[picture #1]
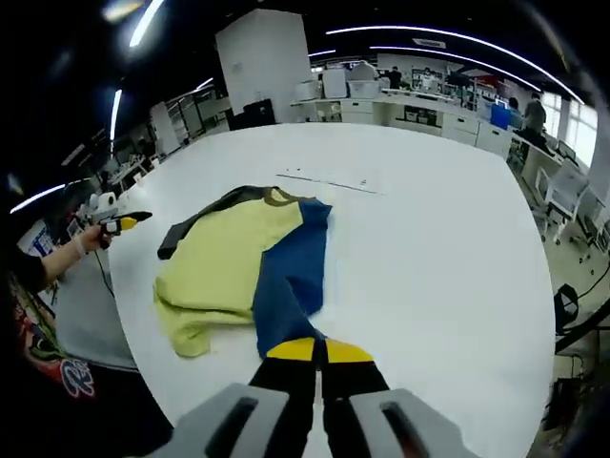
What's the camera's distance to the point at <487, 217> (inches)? 12.3
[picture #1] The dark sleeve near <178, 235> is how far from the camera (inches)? 15.9
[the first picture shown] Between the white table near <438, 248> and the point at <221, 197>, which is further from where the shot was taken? point at <221, 197>
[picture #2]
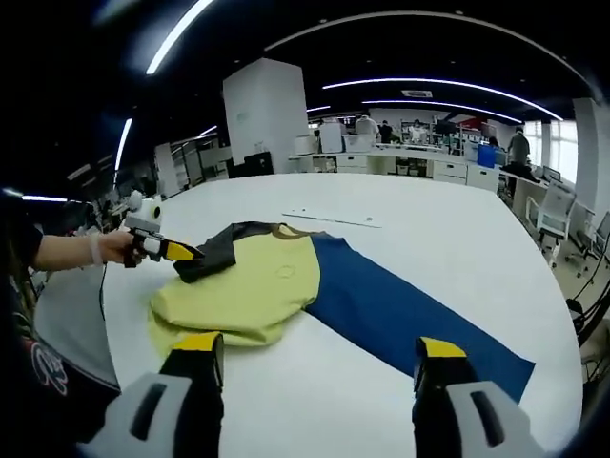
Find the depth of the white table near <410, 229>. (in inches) 16.2
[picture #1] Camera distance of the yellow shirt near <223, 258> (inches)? 12.7
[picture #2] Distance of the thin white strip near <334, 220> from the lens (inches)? 19.5
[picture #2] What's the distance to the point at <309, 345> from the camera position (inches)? 8.0
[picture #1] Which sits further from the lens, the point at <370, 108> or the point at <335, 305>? point at <370, 108>
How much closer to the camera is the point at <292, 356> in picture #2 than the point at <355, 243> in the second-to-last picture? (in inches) 4.9
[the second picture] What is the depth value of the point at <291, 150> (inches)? 113.4
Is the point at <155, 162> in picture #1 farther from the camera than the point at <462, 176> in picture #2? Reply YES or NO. NO
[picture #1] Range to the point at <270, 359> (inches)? 3.2
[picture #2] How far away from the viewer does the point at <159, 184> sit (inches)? 150.7
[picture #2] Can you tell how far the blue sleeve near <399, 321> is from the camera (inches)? 8.4
